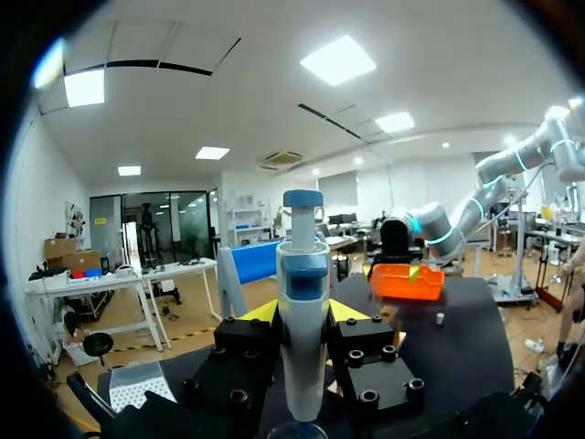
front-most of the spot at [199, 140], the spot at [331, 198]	the spot at [199, 140]
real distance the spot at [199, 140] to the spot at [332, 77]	8ft
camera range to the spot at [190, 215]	17ft
